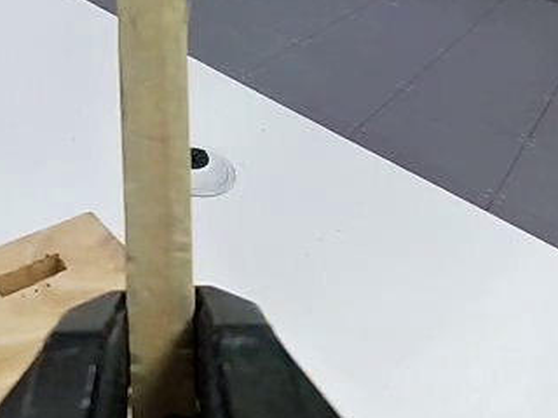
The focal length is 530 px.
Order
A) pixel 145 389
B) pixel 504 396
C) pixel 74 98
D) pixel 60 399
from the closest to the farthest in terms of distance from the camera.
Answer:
pixel 60 399
pixel 145 389
pixel 504 396
pixel 74 98

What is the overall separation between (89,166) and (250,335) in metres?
0.281

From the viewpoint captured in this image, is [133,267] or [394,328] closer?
[133,267]

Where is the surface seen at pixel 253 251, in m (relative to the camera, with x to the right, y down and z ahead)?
(-0.015, 0.025, 0.310)

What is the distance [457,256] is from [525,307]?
4.5cm

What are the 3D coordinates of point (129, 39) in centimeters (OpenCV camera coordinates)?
(-2.4, -2.7, 8.4)

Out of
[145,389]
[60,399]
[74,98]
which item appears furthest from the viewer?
[74,98]

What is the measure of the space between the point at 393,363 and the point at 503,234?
0.144 meters

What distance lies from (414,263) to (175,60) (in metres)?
0.275

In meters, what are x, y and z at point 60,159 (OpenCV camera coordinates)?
(-0.141, -0.033, 0.326)

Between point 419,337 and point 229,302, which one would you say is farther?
point 419,337

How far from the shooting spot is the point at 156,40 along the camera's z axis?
3.30 inches

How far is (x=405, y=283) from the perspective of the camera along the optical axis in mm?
322

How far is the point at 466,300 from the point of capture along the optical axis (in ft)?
1.063

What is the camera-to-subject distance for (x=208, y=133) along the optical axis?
38.4 cm

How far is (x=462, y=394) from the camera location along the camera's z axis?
275 mm

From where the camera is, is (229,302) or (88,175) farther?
(88,175)

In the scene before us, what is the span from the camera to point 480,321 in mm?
315

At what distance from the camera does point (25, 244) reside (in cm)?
24.4

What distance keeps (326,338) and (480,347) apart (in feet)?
0.274

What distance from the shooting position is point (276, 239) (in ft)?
1.055

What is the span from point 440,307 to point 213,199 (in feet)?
0.474

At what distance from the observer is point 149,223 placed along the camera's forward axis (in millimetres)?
83
